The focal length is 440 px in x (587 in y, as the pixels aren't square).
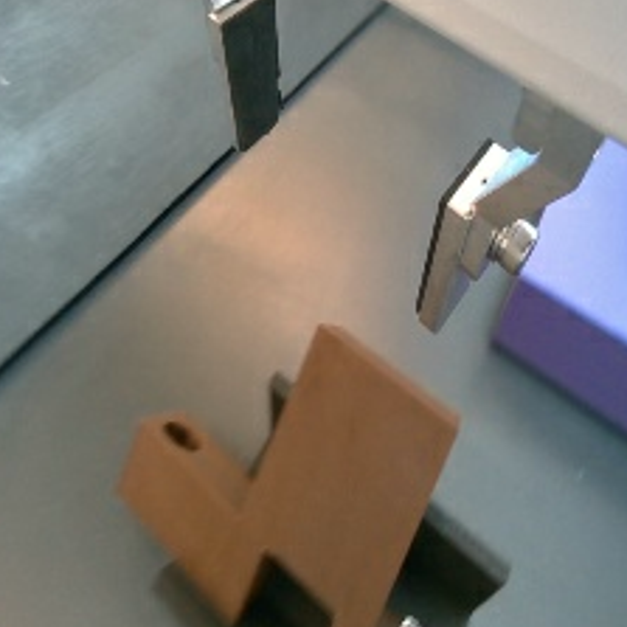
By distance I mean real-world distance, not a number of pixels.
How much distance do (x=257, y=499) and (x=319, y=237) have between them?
0.589 feet

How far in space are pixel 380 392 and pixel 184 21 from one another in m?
0.290

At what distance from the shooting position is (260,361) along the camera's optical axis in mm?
275

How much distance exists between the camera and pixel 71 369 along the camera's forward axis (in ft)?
0.868

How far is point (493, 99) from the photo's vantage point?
426 millimetres

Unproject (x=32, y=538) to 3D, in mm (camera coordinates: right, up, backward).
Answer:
(-141, -85, -220)

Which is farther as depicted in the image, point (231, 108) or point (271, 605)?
point (271, 605)

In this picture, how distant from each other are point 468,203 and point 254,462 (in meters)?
0.176

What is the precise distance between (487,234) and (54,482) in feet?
0.772

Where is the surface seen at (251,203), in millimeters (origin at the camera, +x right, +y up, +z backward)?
(-48, 64, -340)

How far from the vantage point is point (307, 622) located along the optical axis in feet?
0.670

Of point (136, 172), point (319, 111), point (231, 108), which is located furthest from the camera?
point (319, 111)

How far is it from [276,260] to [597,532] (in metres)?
0.228

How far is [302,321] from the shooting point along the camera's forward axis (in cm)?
29.1

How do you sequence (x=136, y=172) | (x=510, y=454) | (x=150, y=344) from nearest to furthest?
(x=510, y=454) < (x=150, y=344) < (x=136, y=172)

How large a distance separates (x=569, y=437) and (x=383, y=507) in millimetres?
161

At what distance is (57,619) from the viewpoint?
20.5cm

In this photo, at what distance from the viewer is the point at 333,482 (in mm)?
170

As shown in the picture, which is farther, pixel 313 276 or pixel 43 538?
pixel 313 276

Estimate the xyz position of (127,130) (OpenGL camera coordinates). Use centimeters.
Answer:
(-13.1, 9.7, -30.6)

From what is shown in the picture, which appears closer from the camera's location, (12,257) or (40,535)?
(40,535)

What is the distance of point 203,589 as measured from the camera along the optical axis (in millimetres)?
185

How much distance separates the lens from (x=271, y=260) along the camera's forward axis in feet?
1.032
